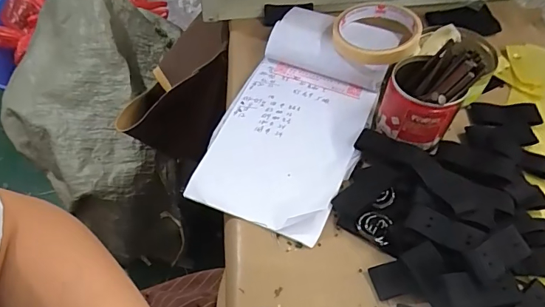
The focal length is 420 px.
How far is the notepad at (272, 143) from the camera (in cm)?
42.5
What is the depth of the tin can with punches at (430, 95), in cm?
38.6
